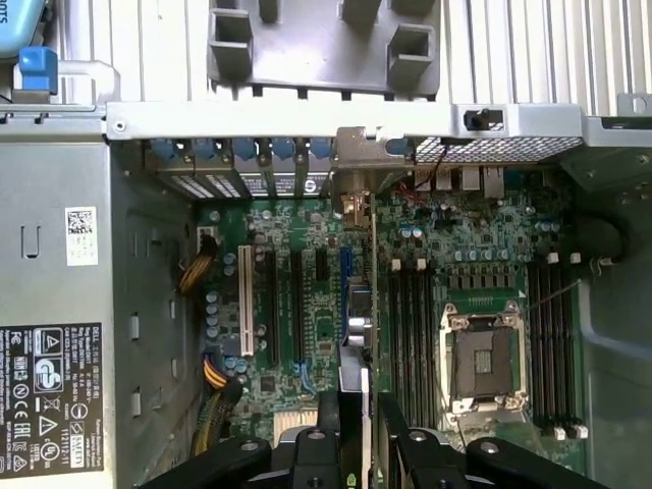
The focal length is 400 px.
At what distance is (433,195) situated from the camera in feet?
1.12

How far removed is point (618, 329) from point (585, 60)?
263 mm

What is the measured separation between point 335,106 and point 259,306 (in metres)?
0.19

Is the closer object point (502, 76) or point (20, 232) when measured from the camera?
point (20, 232)

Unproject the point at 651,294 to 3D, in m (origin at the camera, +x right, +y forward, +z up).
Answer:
(0.232, 0.282, -0.033)

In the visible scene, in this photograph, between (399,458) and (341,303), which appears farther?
(341,303)

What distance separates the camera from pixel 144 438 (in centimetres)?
20.7

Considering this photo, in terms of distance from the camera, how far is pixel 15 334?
0.556 ft

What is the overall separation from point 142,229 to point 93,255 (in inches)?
1.69

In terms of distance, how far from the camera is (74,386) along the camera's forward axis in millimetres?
172

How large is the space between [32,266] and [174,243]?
10.9 centimetres

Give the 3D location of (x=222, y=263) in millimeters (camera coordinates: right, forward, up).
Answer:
(-83, 324, -11)

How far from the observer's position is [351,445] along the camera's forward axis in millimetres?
121

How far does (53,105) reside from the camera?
175mm

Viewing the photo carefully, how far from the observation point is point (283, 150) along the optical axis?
8.33 inches

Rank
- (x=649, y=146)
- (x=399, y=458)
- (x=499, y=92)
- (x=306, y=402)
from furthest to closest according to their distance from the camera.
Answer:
(x=499, y=92) → (x=306, y=402) → (x=649, y=146) → (x=399, y=458)

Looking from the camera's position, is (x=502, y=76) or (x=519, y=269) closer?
(x=519, y=269)

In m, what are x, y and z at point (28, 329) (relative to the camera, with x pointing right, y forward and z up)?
(-0.128, 0.170, -0.035)

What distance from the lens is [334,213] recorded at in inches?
13.21

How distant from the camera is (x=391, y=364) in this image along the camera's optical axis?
0.33 metres

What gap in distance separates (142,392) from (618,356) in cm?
34.5

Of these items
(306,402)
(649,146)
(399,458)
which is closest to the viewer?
(399,458)

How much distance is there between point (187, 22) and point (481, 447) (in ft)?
1.29
